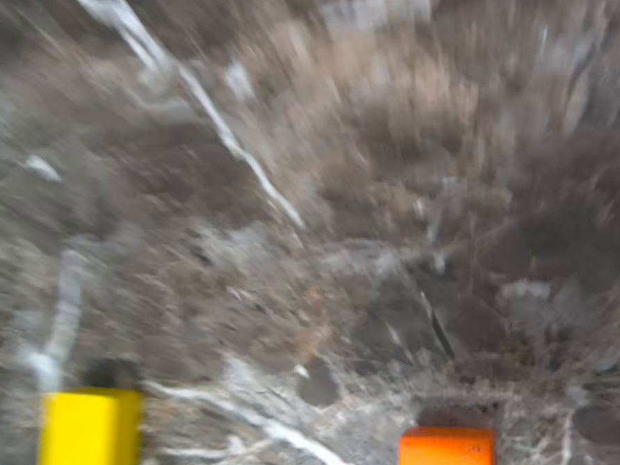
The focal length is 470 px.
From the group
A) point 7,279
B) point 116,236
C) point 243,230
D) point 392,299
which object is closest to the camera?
point 392,299

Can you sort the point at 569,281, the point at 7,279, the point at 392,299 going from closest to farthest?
the point at 569,281
the point at 392,299
the point at 7,279

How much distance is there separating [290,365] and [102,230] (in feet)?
0.335

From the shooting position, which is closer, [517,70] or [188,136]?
[517,70]

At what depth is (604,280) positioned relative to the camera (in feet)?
0.429

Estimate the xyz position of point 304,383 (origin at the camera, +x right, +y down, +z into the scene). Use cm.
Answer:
(-0.1, 5.2, 17.2)

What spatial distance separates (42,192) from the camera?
243 mm

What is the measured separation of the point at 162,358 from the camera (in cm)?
20.1

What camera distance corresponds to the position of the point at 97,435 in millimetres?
189

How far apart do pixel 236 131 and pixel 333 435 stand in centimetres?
11.7

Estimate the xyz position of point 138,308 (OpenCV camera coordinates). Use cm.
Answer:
(-6.6, 3.1, 21.1)

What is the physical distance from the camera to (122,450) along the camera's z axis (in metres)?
0.191

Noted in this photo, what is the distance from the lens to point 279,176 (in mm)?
191

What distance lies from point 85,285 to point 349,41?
14.4 cm

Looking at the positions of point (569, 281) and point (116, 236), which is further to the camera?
point (116, 236)

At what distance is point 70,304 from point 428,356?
6.16 inches

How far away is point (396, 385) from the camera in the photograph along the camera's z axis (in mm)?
156

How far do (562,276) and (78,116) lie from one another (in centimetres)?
21.3

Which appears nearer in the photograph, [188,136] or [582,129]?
[582,129]

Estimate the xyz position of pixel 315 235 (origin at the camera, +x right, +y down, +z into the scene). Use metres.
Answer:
(0.004, 0.002, 0.180)

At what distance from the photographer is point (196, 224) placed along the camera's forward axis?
8.06 inches

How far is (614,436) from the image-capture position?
4.78 inches
